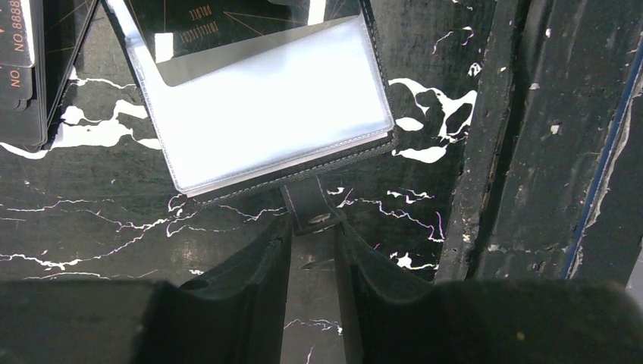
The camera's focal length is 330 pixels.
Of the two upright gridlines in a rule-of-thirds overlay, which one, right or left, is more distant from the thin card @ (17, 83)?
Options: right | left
right
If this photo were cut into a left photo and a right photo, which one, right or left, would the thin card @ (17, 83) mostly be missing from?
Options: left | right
right
